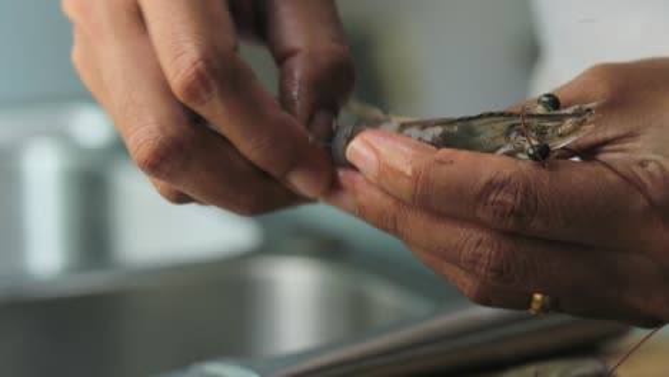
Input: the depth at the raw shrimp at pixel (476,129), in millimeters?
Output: The depth is 388 mm.
